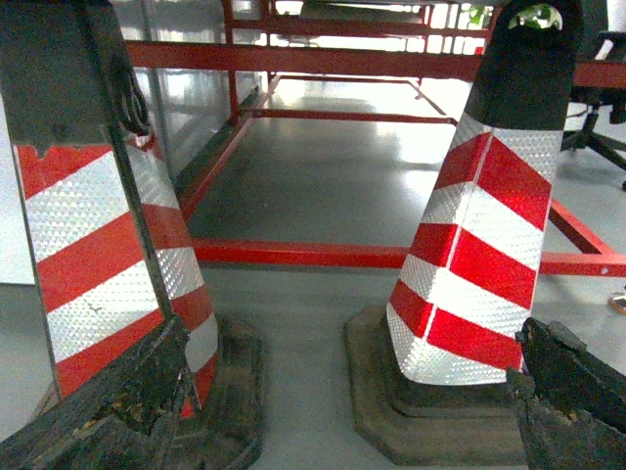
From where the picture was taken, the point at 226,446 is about 58.3cm away.
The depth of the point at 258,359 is 73.1cm.
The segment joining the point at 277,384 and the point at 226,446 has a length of 17.5cm.
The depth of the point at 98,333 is 48.0cm.
